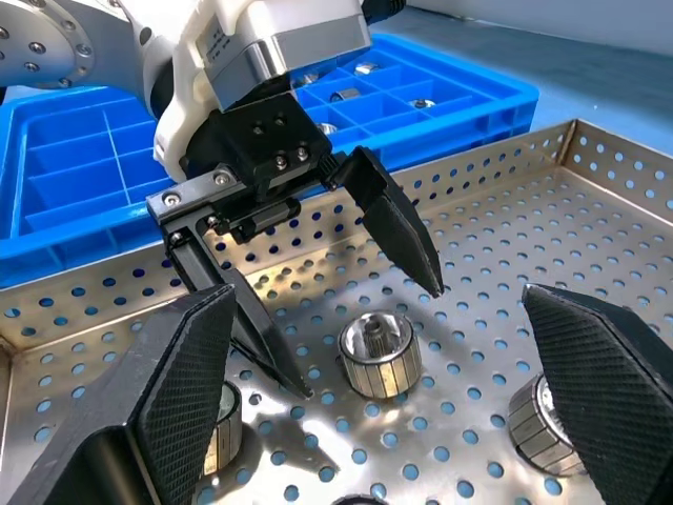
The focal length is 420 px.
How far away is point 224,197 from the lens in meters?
0.155

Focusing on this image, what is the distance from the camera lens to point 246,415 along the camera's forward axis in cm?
19.0

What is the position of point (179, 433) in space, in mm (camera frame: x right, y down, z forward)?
(-25, 30, 68)

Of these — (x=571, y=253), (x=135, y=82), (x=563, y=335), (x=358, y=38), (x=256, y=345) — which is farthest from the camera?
(x=571, y=253)

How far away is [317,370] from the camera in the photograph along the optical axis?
0.206m

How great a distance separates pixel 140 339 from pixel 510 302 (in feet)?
0.675

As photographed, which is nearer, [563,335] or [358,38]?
[563,335]

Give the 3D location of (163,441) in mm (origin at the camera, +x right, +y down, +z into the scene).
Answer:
(-25, 28, 62)

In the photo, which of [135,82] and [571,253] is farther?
[571,253]

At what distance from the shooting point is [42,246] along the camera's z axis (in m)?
0.195

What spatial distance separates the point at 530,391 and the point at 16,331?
0.801 ft

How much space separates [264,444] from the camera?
0.587ft

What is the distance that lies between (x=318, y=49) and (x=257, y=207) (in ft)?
0.272

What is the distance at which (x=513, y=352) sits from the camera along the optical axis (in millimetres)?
204

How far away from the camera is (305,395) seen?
149mm

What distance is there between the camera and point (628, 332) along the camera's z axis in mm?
70

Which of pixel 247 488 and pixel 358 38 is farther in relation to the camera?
pixel 247 488

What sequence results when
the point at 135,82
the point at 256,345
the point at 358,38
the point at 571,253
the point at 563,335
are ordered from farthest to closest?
1. the point at 571,253
2. the point at 135,82
3. the point at 256,345
4. the point at 358,38
5. the point at 563,335

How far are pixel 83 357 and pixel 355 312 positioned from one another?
147 millimetres

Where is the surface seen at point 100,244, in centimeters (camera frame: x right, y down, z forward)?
(-11.9, -0.5, 21.4)

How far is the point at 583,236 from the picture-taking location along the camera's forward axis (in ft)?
0.902

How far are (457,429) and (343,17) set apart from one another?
16.2 cm

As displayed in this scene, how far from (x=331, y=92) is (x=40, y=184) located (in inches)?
10.86
